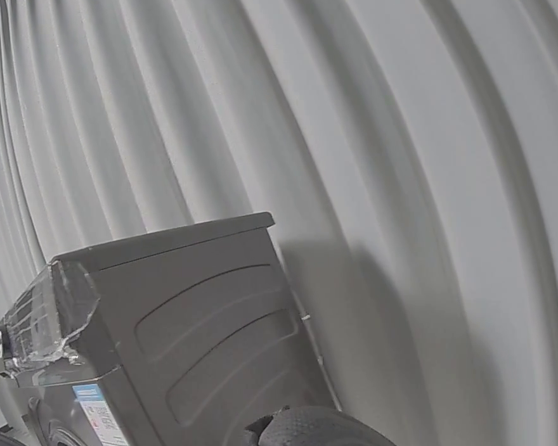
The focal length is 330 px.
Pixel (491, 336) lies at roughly 601 millimeters from the camera.
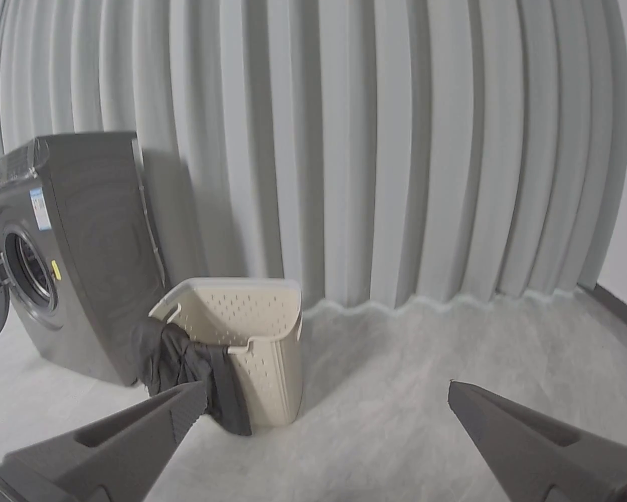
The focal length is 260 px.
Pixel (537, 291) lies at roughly 1102 millimeters from the camera.
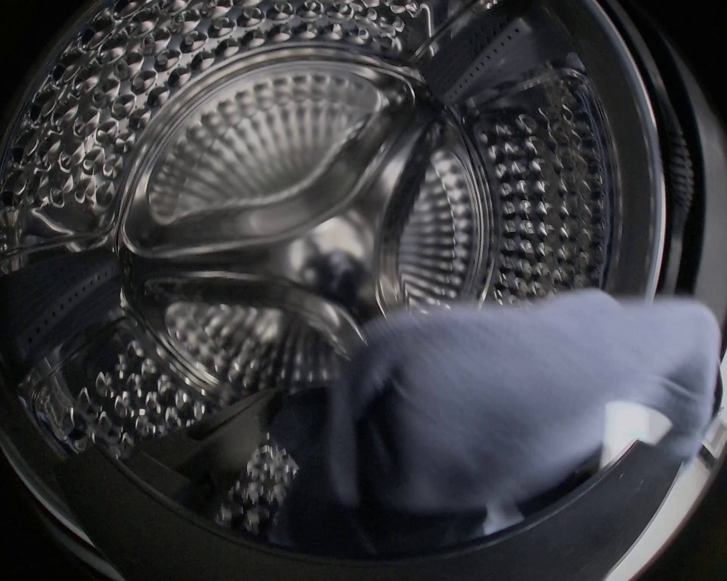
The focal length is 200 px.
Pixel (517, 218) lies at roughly 219 millimeters from the camera.
